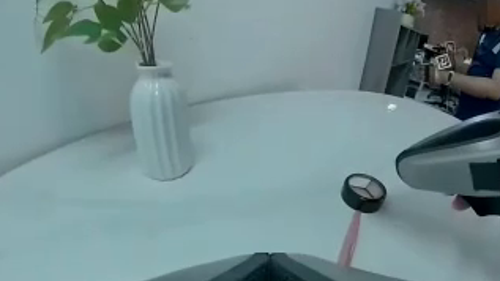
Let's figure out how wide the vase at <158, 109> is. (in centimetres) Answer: 5.5 centimetres, roughly.
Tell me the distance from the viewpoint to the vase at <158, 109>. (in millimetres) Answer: Approximately 217 millimetres.
